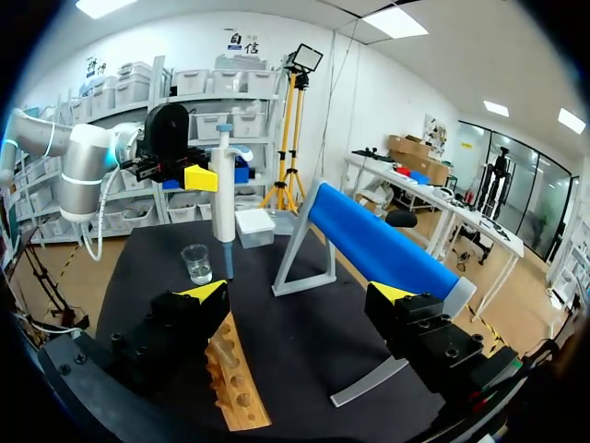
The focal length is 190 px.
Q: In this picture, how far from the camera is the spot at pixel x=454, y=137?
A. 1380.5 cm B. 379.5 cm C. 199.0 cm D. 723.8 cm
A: B. 379.5 cm
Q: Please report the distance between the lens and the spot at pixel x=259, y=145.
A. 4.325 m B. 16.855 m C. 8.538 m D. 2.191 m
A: D. 2.191 m
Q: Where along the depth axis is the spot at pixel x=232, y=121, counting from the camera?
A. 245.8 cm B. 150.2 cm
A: B. 150.2 cm
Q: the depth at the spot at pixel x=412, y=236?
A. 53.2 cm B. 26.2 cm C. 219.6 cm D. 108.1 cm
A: C. 219.6 cm
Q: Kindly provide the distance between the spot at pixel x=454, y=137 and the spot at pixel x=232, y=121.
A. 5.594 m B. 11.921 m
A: A. 5.594 m
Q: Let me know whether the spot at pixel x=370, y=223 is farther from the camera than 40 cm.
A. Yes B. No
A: B. No
